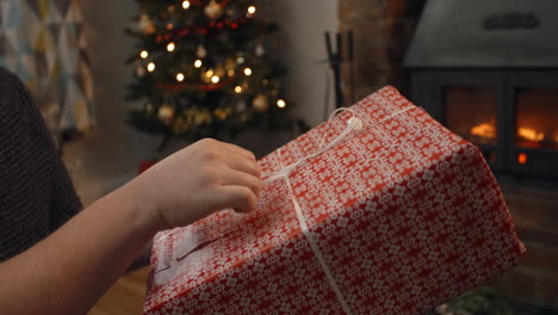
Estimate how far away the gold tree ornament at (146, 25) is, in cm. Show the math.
Endpoints: (146, 14), (146, 34)
Actual size ≈ 9.3 cm
Size in pixels = 34 − 14 = 20 px
Focal length ≈ 550 px
Distance = focal length × actual size / size in pixels = 550 × 9.3 / 20 = 255.8 cm
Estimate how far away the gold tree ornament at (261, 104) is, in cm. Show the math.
Endpoints: (252, 103), (268, 103)
Actual size ≈ 8.0 cm
Size in pixels = 268 − 252 = 16 px
Distance = focal length × actual size / size in pixels = 550 × 8.0 / 16 = 275.0 cm
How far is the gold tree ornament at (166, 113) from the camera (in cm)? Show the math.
Endpoints: (166, 104), (166, 123)
Actual size ≈ 9.3 cm
Size in pixels = 123 − 104 = 19 px
Distance = focal length × actual size / size in pixels = 550 × 9.3 / 19 = 269.2 cm
